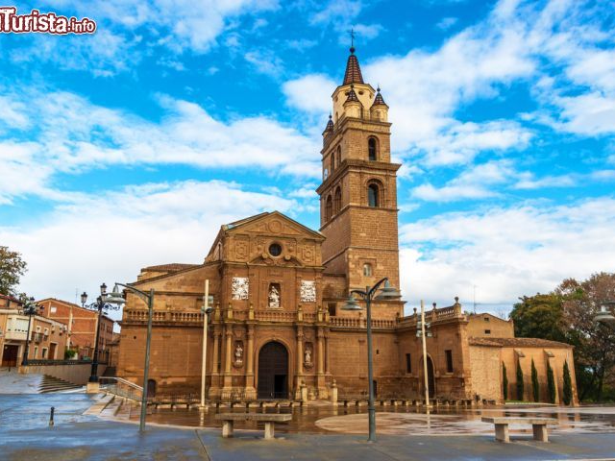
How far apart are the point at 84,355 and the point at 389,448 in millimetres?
73492

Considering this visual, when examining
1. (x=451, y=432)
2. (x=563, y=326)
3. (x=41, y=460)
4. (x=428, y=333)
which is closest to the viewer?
(x=41, y=460)

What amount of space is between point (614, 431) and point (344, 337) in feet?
97.0

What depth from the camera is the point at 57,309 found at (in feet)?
259

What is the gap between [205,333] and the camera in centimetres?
3605

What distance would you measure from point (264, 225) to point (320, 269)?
616 centimetres

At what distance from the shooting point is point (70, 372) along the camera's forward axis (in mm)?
53671

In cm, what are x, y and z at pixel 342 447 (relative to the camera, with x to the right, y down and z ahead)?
(96, 593, 1524)

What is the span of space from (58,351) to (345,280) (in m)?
39.7

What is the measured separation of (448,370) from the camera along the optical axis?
1639 inches

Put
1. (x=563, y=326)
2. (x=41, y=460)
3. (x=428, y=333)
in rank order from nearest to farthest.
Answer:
(x=41, y=460) < (x=428, y=333) < (x=563, y=326)

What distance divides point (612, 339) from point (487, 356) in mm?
17043

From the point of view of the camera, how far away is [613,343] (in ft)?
176

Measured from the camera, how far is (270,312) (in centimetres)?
4492

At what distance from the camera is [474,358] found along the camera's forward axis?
145 feet

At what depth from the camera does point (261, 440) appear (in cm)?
1659

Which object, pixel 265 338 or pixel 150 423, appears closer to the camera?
pixel 150 423

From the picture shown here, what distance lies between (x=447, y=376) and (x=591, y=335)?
21925 millimetres

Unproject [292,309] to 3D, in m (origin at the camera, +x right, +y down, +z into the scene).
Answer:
(-1.26, 6.70, 46.99)

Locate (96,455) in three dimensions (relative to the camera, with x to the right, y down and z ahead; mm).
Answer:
(-4961, 5299, 13002)

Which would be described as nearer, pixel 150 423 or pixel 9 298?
pixel 150 423

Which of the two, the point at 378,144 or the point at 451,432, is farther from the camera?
the point at 378,144

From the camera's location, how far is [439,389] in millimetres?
42148
